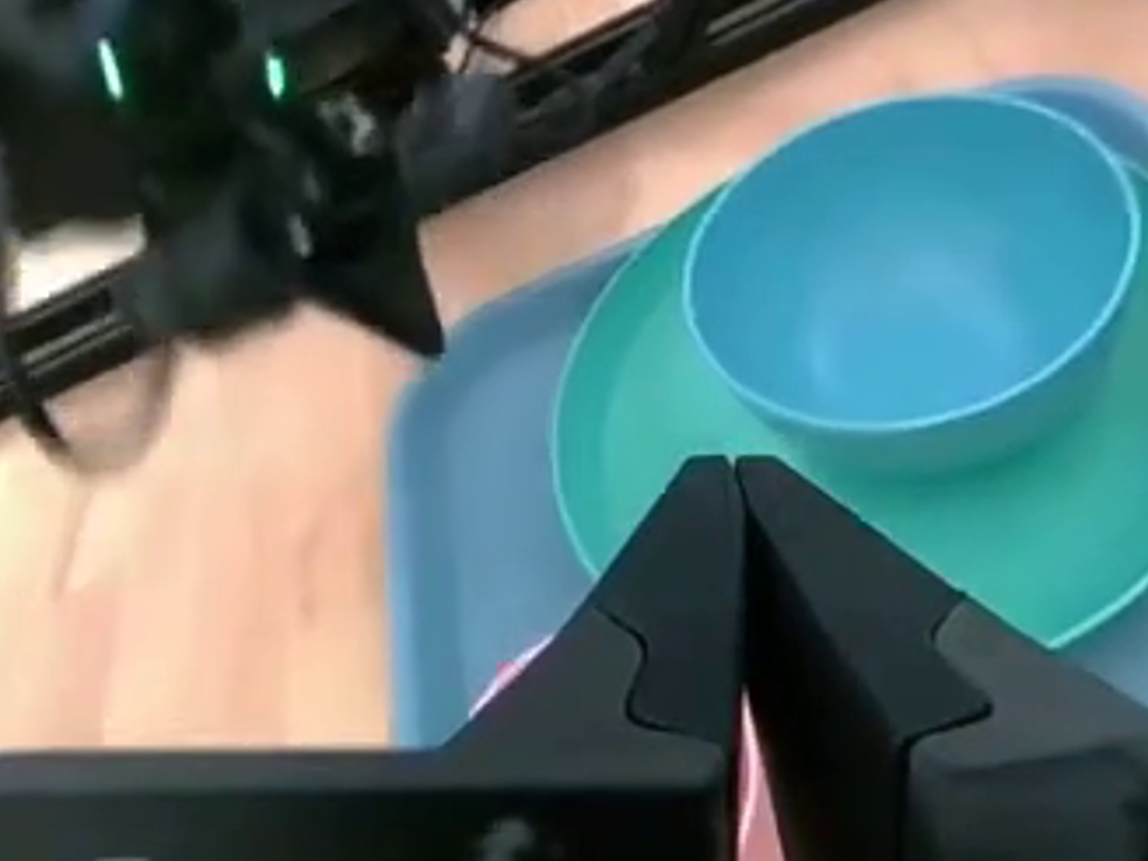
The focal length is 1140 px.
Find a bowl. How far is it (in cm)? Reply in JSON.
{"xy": [911, 302], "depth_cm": 42.1}
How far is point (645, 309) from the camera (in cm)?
48.2
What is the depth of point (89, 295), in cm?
68.0
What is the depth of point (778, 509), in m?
0.092
